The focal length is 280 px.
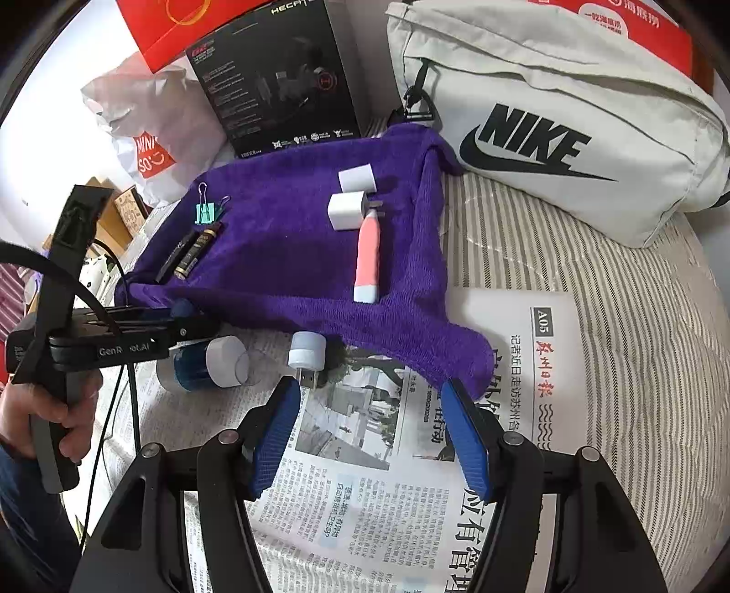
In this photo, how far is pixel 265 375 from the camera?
0.616 ft

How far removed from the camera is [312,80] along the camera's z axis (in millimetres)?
255

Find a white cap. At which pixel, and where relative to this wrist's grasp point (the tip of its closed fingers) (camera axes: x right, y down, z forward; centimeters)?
(227,361), offset (-9.2, -0.4, 3.1)

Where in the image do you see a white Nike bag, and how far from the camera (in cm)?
(548, 119), 14.4 cm

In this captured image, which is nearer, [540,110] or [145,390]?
[540,110]

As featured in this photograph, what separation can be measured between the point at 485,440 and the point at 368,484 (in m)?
0.096

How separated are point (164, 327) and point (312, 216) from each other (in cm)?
17.1

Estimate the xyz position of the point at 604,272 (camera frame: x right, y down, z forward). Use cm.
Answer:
(19.3, -3.2, 17.1)

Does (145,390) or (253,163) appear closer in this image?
(145,390)

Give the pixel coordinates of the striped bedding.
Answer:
(639,342)

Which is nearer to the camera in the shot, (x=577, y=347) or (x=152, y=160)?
(x=577, y=347)

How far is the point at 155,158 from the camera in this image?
0.280 m

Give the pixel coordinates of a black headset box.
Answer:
(278, 73)

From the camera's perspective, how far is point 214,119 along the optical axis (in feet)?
1.016

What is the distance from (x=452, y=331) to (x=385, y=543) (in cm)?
12.5

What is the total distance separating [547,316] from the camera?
15.7 centimetres

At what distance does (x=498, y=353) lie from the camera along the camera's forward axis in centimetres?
15.8

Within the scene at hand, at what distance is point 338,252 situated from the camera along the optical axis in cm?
22.5

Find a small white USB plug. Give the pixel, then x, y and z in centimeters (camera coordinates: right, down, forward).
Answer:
(308,351), at (-3.8, 2.5, 16.7)

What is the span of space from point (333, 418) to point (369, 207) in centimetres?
16.4

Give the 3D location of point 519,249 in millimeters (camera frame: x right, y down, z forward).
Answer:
(119, -49, 198)

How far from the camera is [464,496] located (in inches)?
4.85
